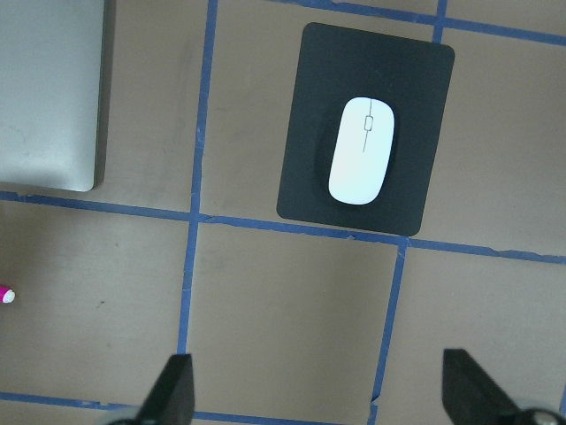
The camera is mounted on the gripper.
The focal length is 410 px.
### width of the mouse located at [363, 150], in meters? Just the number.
0.058

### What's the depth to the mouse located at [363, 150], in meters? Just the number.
0.431

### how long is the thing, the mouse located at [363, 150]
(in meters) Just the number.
0.113

